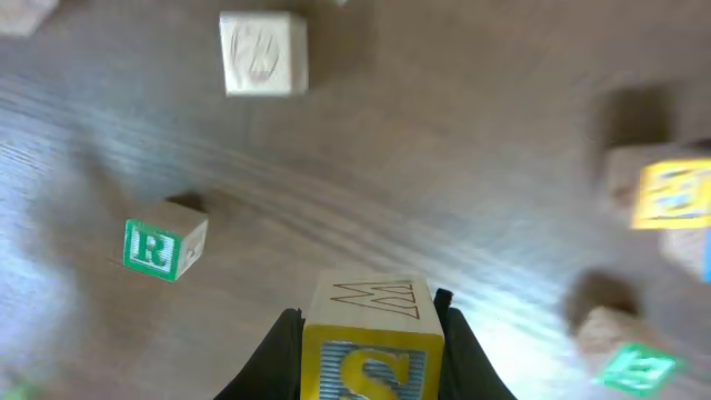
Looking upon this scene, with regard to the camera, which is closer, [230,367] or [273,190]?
[273,190]

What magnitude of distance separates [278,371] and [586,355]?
212mm

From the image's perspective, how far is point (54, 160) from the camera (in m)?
0.21

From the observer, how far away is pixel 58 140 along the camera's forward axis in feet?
0.68

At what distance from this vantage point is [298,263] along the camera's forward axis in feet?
0.72

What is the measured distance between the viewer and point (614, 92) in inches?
6.59

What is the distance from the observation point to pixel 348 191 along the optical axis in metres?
0.20

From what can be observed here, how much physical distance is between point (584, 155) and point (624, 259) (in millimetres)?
67

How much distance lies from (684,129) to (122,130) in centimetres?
28.8

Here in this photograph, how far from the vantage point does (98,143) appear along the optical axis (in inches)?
8.05

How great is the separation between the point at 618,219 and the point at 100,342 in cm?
34.5

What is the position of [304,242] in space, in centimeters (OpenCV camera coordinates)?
(-2.8, 2.6, 21.3)

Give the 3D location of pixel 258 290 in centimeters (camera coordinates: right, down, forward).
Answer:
(-6.0, 5.8, 22.9)

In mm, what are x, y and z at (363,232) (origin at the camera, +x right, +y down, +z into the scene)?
(7, 19, 207)

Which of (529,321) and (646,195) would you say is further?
(529,321)

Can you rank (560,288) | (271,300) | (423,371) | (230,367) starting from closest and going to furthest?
1. (423,371)
2. (560,288)
3. (271,300)
4. (230,367)

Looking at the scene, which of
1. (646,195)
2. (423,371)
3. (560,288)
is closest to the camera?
(423,371)

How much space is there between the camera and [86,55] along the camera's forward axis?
187 mm

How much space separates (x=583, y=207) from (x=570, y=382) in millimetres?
122

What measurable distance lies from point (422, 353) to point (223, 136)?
16.1cm

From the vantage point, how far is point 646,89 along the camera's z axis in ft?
0.54

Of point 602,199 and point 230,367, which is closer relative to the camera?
point 602,199

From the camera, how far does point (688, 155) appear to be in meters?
0.15
